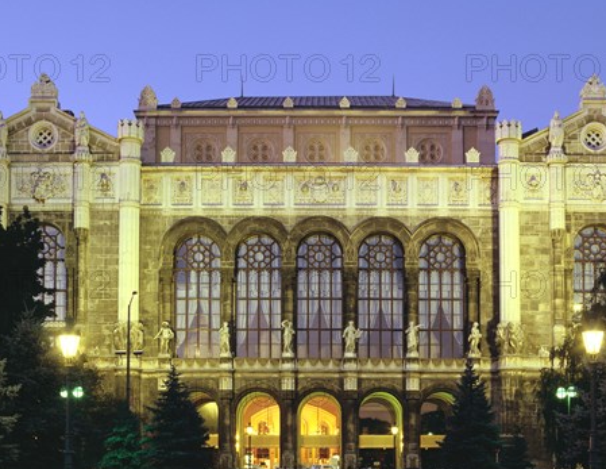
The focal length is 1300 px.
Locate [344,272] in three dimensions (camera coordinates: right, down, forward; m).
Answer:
(2.33, 2.11, 72.13)

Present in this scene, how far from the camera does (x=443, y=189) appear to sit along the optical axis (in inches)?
2844

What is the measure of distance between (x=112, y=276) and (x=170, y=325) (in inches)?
164

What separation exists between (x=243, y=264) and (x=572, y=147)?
19.6 metres

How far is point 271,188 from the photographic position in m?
72.5

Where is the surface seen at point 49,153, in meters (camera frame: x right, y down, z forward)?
(-14.25, -4.55, 73.19)

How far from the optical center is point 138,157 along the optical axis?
72522 mm

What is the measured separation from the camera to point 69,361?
1376 inches

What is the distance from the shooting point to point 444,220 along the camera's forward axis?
72.1 meters

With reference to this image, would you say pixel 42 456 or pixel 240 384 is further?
pixel 240 384

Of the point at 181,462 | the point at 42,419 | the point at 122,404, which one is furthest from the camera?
the point at 122,404

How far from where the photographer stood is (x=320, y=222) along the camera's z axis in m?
72.2

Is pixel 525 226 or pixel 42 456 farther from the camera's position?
pixel 525 226

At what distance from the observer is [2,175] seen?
7221 cm

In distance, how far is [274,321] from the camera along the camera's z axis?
72.6 m

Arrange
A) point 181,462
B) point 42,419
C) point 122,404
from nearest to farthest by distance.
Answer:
point 42,419 < point 181,462 < point 122,404

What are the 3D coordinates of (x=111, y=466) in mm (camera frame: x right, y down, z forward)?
(-8624, 10447, 58324)

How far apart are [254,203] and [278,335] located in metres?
7.52

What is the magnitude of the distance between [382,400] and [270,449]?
723cm

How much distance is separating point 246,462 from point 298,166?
17138 mm

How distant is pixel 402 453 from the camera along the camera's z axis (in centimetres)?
7059

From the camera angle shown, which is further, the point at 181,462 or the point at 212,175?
the point at 212,175

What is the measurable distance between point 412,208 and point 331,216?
14.9ft
